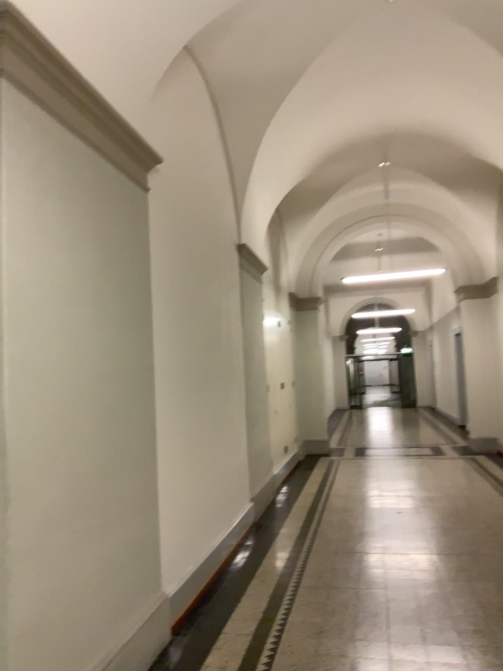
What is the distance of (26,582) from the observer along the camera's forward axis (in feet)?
7.03

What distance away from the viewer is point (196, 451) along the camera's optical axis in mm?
4219

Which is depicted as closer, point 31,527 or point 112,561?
point 31,527

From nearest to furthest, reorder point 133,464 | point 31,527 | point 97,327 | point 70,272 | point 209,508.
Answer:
point 31,527 < point 70,272 < point 97,327 < point 133,464 < point 209,508

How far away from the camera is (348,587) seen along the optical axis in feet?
12.9

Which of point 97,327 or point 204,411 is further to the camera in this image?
point 204,411

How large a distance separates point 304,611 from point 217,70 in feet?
14.4

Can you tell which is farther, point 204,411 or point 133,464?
point 204,411

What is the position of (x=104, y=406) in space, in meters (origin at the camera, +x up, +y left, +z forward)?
(-0.39, 0.73, 2.82)

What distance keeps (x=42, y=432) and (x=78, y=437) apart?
282mm

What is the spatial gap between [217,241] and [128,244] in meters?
1.46

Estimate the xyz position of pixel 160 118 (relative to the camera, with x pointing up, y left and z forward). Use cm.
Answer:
(148, 64, 392)

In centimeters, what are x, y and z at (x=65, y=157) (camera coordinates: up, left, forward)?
(81, 87, 264)

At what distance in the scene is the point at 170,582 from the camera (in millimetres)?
3699

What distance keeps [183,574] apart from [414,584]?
165cm

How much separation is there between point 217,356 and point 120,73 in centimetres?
219

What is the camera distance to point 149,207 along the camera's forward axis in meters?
3.62

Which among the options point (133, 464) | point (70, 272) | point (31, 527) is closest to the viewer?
point (31, 527)

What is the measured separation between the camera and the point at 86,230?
9.00ft

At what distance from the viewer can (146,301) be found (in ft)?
11.7

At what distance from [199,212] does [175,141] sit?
0.61m

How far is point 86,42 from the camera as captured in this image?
2.89 metres

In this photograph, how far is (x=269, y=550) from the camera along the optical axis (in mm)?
4770
